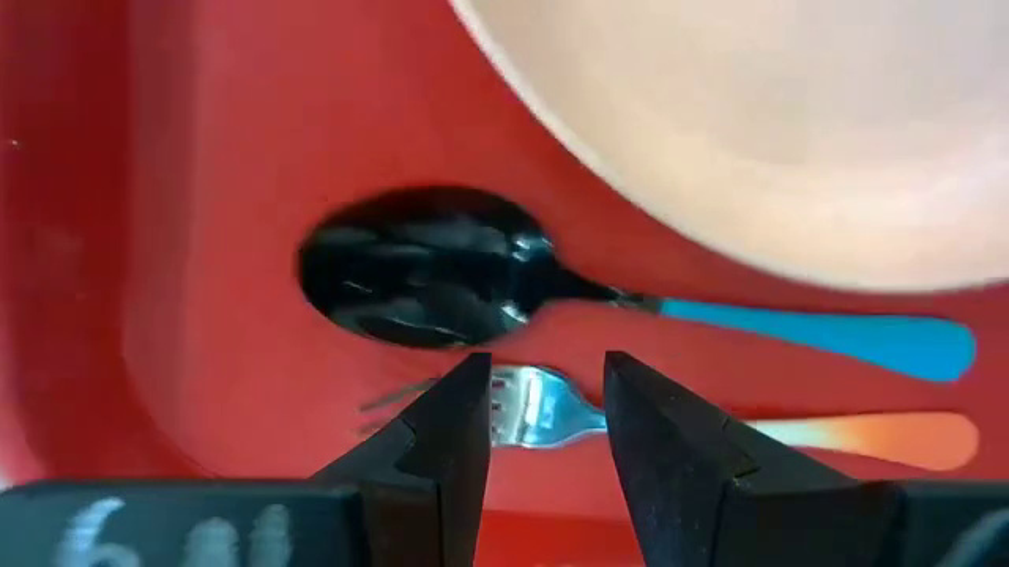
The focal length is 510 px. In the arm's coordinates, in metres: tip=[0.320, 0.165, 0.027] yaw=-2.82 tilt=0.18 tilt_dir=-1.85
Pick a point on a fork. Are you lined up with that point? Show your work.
Fork: pixel (544, 416)
Spot straight below the gripper: (532, 331)
Offset right in the image ≈ 0.003 m
Offset up in the image ≈ -0.024 m
Image right, in the arm's axes = (cos(yaw), sin(yaw)) = (cos(-2.82), sin(-2.82)) = (-0.949, -0.316)
Image up, in the arm's axes = (-sin(yaw), cos(yaw)) = (0.316, -0.949)
Move = offset right × image right + offset up × image up = 0.003 × (-0.949, -0.316) + (-0.024) × (0.316, -0.949) = (-0.010, 0.022) m
Target = tip + move = (0.320, 0.165) + (-0.010, 0.022) = (0.310, 0.187) m
Length of the move = √((-0.010)² + 0.022²) = 0.024 m
Lined up (within 0.02 m)? 0.024 ≥ 0.02, so no
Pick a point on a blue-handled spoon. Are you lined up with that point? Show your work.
Blue-handled spoon: pixel (432, 270)
Spot straight below the gripper: (532, 331)
Offset right in the image ≈ -0.026 m
Offset up in the image ≈ 0.019 m
Image right, in the arm's axes = (cos(yaw), sin(yaw)) = (cos(-2.82), sin(-2.82)) = (-0.949, -0.316)
Image up, in the arm's axes = (-sin(yaw), cos(yaw)) = (0.316, -0.949)
Move = offset right × image right + offset up × image up = -0.026 × (-0.949, -0.316) + 0.019 × (0.316, -0.949) = (0.031, -0.010) m
Target = tip + move = (0.320, 0.165) + (0.031, -0.010) = (0.351, 0.155) m
Length of the move = √(0.031² + (-0.010)²) = 0.033 m
Lined up (within 0.02 m)? 0.033 ≥ 0.02, so no
